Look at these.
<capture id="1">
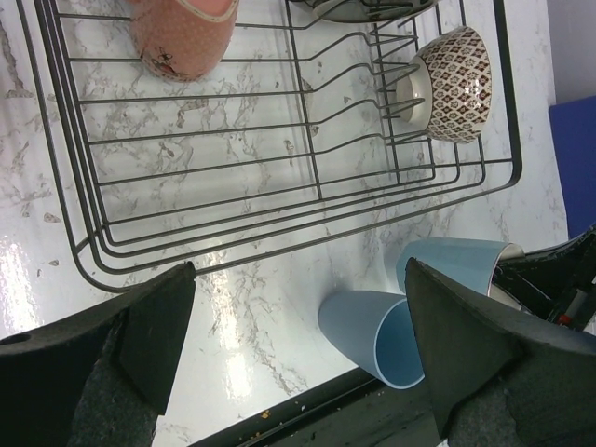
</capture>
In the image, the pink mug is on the left.
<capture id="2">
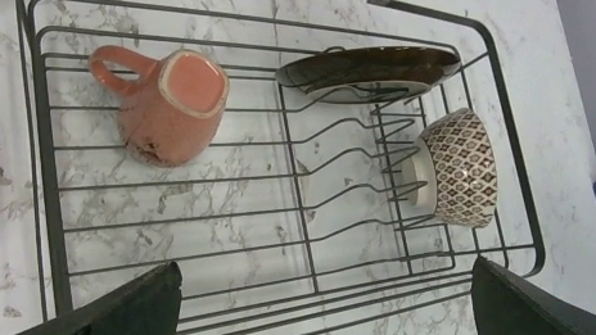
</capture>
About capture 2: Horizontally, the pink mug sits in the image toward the left.
